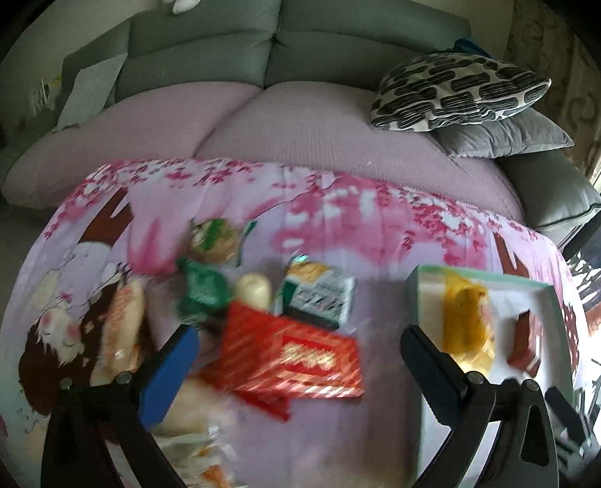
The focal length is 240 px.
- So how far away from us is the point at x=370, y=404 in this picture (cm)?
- 16.1 cm.
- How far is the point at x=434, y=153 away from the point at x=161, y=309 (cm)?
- 50.3 cm.
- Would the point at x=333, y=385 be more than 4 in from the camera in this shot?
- Yes.
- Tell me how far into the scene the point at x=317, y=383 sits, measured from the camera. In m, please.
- 0.143 m.
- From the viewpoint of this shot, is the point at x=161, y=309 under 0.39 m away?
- Yes.
